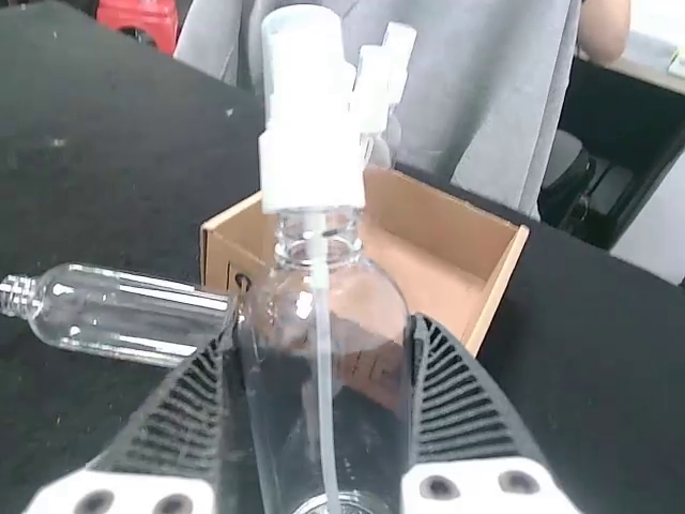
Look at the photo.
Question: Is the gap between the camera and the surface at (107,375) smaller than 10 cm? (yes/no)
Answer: No.

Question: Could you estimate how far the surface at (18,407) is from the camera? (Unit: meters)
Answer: Roughly 0.214 m.

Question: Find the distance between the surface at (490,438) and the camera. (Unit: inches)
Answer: Roughly 3.5 in.

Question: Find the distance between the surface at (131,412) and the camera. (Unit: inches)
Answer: Roughly 8.8 in.

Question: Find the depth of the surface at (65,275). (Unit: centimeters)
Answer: Roughly 23.3 cm.

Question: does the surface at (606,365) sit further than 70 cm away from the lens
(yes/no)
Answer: No.

